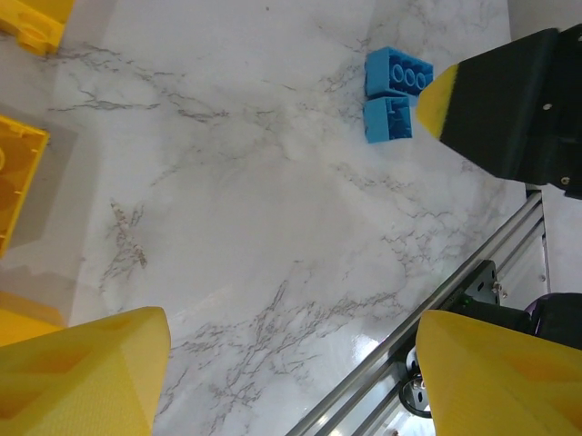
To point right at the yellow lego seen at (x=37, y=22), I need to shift 0.09 m to the left and 0.07 m up.
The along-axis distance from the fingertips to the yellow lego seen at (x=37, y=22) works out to 0.07 m.
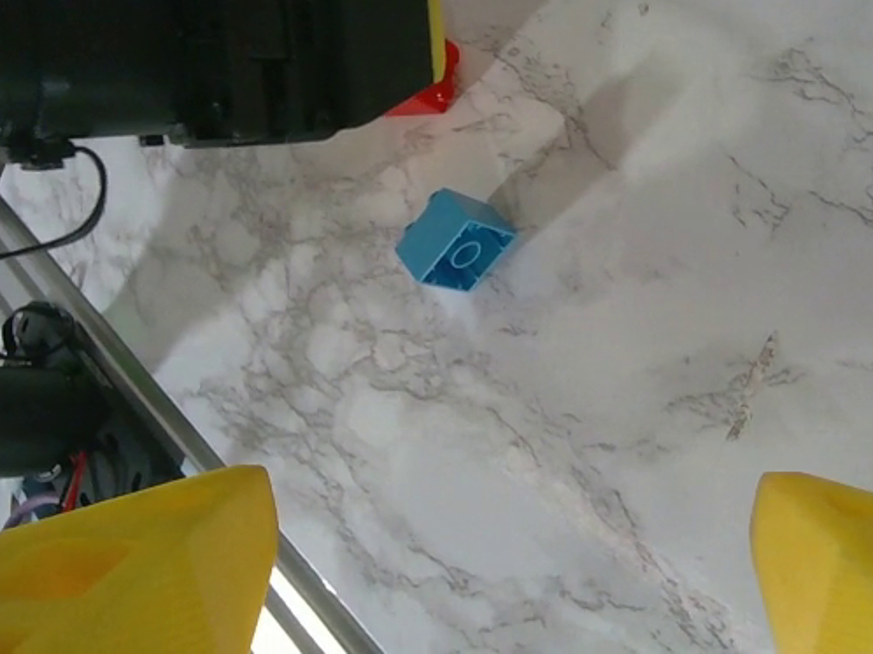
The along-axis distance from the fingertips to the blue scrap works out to 0.16 m.
